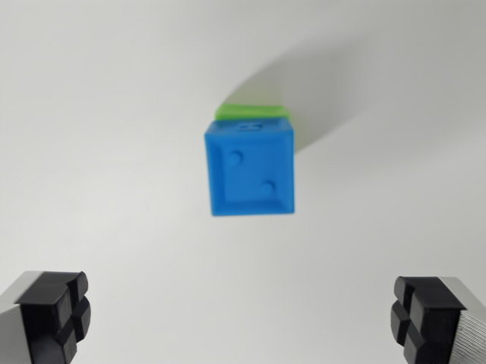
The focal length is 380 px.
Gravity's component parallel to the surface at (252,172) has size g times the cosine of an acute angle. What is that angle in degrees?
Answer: 89 deg
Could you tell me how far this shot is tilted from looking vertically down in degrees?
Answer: 17 deg
